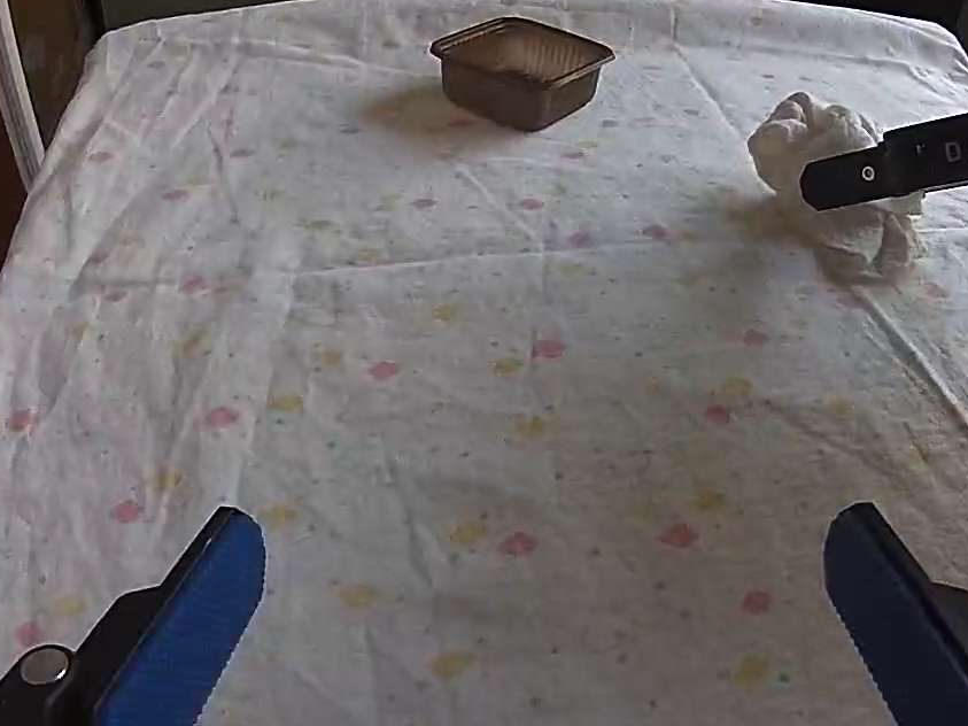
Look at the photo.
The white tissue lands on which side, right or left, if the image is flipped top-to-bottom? Right.
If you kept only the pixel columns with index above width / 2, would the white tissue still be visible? Yes.
